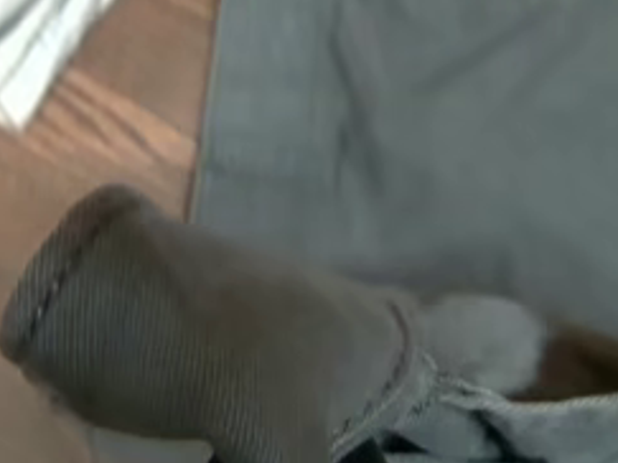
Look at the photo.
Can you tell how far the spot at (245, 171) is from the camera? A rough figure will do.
30 cm.
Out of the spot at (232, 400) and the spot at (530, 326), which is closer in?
The spot at (232, 400).
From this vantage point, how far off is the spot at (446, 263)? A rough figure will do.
30 cm.
